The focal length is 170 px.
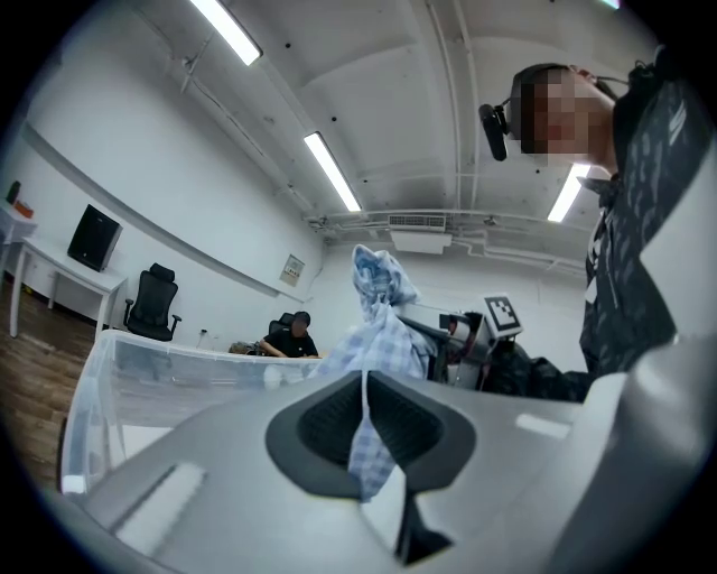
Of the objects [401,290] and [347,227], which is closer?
[401,290]

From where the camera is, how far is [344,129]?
5.644 feet

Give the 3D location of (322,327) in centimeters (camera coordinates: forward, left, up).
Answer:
(320.9, 78.0, -83.8)

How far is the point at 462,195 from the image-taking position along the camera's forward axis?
221.1 centimetres

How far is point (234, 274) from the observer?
7.499ft

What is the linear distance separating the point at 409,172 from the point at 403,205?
27.27 inches

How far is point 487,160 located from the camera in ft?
5.29

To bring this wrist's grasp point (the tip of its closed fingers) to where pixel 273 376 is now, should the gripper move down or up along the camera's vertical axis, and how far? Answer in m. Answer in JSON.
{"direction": "down", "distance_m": 0.201}

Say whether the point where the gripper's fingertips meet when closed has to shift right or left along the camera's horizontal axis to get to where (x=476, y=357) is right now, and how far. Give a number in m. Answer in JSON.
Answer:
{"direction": "right", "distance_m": 0.130}

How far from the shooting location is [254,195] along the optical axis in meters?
2.27

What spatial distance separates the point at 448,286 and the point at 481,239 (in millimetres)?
921

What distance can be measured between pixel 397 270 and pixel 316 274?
3741 millimetres

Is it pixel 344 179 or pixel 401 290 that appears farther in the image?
pixel 344 179

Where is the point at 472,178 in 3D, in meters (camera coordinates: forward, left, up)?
(1.891, -1.542, 1.492)

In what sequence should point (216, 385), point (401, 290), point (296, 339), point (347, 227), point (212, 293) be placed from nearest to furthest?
1. point (401, 290)
2. point (216, 385)
3. point (296, 339)
4. point (212, 293)
5. point (347, 227)

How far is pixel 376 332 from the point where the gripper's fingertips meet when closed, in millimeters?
61

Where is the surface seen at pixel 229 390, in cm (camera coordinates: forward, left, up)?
(30.0, 31.4, -25.0)

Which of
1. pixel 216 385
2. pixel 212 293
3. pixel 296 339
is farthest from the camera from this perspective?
pixel 212 293

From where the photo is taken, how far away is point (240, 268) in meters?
2.30

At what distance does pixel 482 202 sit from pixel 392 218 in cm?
153.0

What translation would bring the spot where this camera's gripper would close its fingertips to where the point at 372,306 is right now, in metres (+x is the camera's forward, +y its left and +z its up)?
(0.090, -0.005, 0.028)

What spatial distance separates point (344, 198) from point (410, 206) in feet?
4.11

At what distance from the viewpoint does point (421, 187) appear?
230.8cm

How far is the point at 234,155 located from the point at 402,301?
10.446 ft

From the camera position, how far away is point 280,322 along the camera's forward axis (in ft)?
6.28

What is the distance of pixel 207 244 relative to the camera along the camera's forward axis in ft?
5.98

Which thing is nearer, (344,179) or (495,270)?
(344,179)
